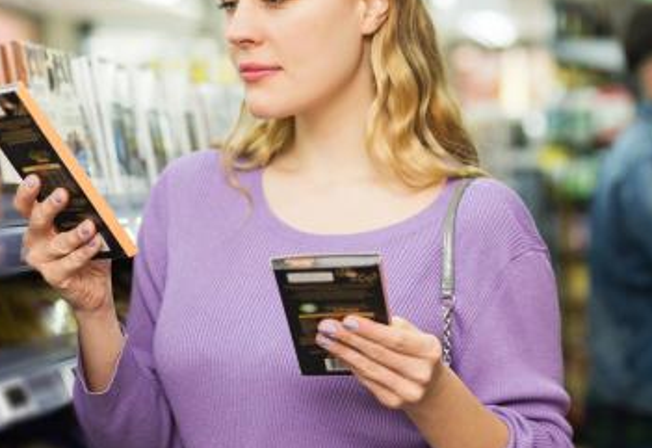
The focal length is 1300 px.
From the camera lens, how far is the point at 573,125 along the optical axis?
26.6ft

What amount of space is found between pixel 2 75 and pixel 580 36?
7.57m

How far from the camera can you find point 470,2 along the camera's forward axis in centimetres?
1017

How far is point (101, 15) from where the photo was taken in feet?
43.3

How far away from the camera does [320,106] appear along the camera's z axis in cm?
150

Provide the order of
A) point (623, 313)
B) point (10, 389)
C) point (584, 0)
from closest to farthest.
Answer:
point (10, 389)
point (623, 313)
point (584, 0)

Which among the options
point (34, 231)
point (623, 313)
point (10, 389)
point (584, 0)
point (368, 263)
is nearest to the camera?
point (368, 263)

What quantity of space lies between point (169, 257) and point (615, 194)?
5.81 feet

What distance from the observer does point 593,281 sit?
3.14 m

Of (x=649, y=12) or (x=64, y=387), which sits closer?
(x=64, y=387)

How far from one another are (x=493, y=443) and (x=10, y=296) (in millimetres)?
1369

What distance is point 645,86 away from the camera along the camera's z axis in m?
3.11

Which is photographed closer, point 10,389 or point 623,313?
point 10,389

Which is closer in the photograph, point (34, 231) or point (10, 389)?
point (34, 231)

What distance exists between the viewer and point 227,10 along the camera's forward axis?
5.04 ft

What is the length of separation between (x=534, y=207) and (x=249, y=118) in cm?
521

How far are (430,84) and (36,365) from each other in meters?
0.90

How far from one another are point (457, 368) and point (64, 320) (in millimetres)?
641

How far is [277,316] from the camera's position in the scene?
4.50ft

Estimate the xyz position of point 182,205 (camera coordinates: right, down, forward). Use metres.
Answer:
(-0.16, -0.02, 1.51)

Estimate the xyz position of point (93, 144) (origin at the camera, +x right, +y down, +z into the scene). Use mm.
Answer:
(-275, -95, 1564)

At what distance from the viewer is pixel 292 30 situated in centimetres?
141

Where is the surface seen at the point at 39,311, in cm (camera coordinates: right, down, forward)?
(-52, 16, 243)
